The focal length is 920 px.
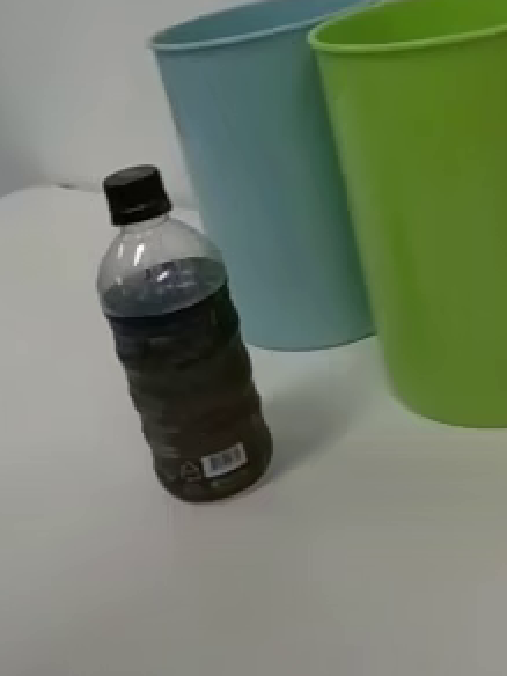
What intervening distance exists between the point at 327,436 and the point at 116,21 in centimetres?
56.2

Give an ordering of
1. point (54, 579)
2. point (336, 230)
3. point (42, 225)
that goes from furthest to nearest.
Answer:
point (42, 225) → point (336, 230) → point (54, 579)

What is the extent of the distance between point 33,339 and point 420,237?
40.3 centimetres

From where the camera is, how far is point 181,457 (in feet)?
1.630

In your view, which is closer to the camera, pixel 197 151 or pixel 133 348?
pixel 133 348

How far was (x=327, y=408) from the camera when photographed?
57.3 centimetres

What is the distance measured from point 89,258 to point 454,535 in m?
0.567

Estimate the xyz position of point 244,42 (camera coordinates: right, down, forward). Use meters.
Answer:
(-0.006, -0.179, 0.545)

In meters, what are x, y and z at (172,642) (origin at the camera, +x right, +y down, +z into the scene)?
(-0.037, 0.139, 0.425)

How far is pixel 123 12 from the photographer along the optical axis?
90.3 cm

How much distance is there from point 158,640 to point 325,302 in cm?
27.5

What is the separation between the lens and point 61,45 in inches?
39.63

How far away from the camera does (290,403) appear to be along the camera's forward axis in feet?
1.929

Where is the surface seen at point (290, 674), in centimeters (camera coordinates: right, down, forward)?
(1.6, 14.2, 39.2)

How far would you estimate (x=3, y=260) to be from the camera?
38.03 inches

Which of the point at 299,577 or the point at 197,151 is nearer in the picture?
the point at 299,577

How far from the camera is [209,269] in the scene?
18.44 inches

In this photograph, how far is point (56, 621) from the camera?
45.6 centimetres

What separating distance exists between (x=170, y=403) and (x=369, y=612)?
5.78 inches

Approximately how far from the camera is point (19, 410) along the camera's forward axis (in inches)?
25.96

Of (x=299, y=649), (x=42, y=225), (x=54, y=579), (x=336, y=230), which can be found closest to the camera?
(x=299, y=649)

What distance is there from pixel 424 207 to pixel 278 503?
17.7cm

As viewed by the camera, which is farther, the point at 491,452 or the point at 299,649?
the point at 491,452
